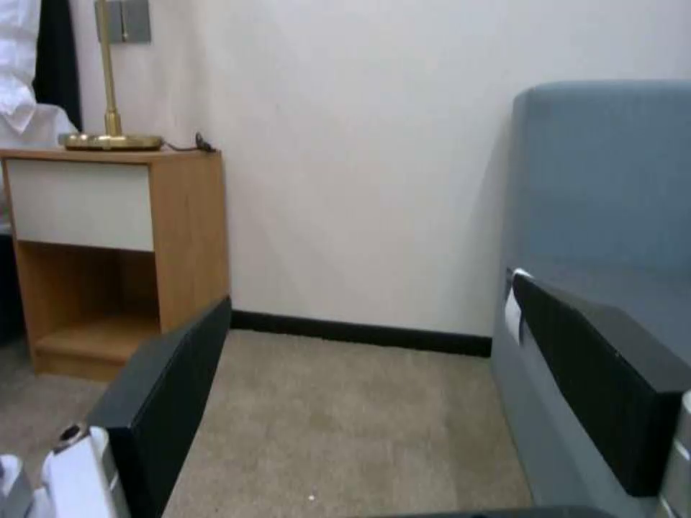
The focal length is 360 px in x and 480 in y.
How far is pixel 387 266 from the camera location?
3.451 feet

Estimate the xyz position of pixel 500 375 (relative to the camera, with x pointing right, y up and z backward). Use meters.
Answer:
(0.379, -0.222, -0.860)

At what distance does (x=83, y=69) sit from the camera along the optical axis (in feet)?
3.580

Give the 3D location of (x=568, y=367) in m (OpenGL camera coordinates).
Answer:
(0.065, -0.025, -0.102)

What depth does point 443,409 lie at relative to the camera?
84.4cm

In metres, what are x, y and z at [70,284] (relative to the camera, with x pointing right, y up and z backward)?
(-0.771, -0.063, -0.986)

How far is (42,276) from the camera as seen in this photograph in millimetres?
910

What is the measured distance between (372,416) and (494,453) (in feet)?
0.869

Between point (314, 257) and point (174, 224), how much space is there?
397 millimetres

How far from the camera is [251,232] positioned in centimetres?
110.2

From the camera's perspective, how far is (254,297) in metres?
1.139

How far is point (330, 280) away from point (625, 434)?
1.014 metres

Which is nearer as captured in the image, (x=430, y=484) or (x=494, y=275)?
(x=430, y=484)

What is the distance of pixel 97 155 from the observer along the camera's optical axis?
0.760 m

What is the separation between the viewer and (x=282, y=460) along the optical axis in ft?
2.289

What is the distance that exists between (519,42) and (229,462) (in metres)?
0.993

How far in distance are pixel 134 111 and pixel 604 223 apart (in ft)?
4.235

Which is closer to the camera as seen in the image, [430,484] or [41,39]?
[430,484]

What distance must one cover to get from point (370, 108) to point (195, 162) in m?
0.478

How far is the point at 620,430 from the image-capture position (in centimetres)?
8.3
